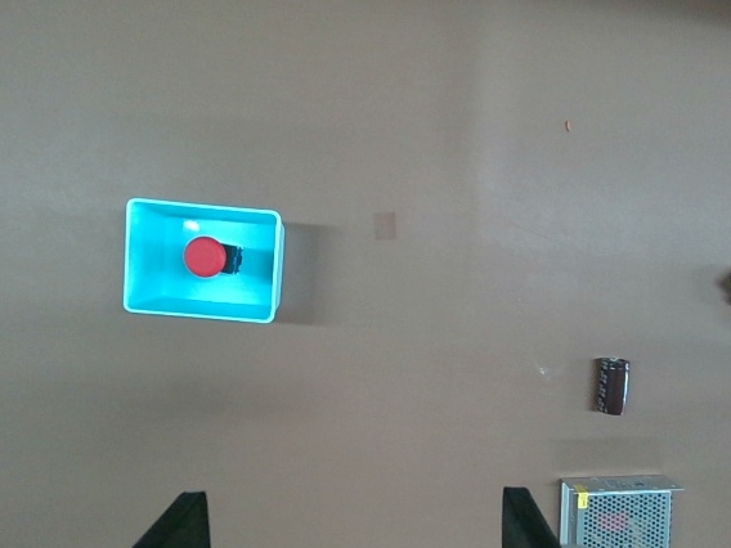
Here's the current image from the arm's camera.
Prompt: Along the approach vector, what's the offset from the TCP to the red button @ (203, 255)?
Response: 31.0 centimetres

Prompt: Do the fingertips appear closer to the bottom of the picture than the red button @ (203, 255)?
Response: Yes

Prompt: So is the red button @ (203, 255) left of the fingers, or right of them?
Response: Left

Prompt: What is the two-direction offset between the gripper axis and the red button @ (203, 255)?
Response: 16.4 centimetres to the left, 8.9 centimetres up

